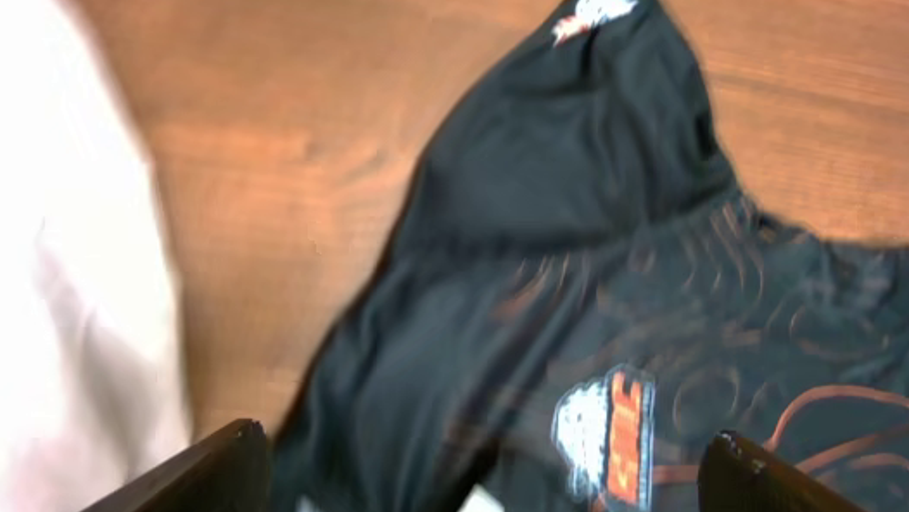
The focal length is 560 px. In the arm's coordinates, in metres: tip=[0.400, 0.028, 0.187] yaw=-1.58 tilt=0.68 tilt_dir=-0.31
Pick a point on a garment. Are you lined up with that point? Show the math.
Garment: pixel (600, 317)
Spot straight below the gripper: (396, 388)
Offset right in the picture: about 0.112 m
Offset up in the picture: about 0.038 m
Picture right, in the arm's axes = (cos(yaw), sin(yaw)) = (cos(-1.58), sin(-1.58)) = (-0.009, -1.000)
Picture up, in the arm's axes = (-sin(yaw), cos(yaw)) = (1.000, -0.009)
Move = offset right * picture right + offset up * picture up = 0.112 * (-0.009, -1.000) + 0.038 * (1.000, -0.009) = (0.037, -0.112) m
New position = tip + move = (0.400, 0.028) + (0.037, -0.112) = (0.437, -0.084) m
Distance to move = sqrt(0.037^2 + (-0.112)^2) = 0.118 m
Lined up (within 0.02 m)? 0.118 >= 0.02, so no
